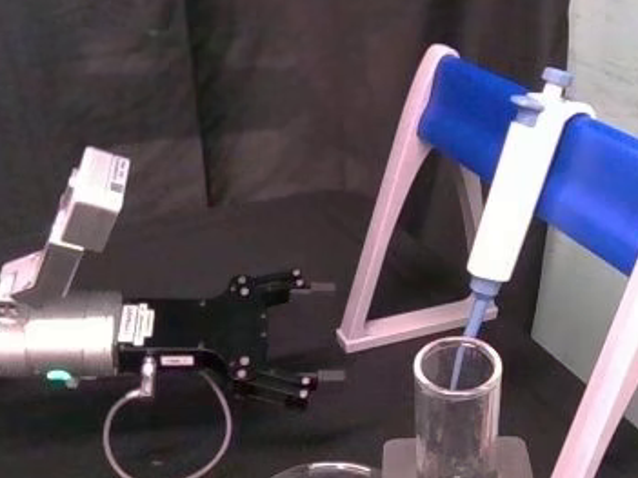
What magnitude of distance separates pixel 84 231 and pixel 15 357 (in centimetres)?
12.1

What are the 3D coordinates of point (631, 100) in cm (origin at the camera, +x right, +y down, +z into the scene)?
(39.3, -17.4, 86.1)

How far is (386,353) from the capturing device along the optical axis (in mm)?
661

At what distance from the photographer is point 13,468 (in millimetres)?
540

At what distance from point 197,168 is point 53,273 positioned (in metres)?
0.496

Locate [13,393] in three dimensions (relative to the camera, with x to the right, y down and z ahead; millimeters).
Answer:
(-246, 126, 611)

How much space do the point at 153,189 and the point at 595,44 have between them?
0.594m

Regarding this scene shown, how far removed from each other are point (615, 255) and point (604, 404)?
83 mm

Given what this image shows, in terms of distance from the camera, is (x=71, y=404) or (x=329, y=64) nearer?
(x=71, y=404)

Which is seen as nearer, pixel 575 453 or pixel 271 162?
pixel 575 453

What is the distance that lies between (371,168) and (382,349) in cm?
39.4

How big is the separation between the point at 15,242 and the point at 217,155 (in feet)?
0.831

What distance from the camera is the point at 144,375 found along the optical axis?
47.4cm

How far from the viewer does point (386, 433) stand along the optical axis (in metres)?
0.571

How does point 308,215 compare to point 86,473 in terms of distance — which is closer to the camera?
point 86,473

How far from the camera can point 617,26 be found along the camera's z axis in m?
0.859

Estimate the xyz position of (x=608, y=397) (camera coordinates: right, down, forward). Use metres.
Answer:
(0.157, 0.087, 0.376)

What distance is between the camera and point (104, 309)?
1.576 feet

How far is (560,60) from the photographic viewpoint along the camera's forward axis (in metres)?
0.923

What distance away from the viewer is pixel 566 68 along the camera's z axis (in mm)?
930

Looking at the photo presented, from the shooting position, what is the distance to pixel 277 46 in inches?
34.83

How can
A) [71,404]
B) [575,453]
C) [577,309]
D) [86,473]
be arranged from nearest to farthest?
[575,453], [86,473], [71,404], [577,309]

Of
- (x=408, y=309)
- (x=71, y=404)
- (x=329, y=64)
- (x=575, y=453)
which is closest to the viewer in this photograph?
(x=575, y=453)
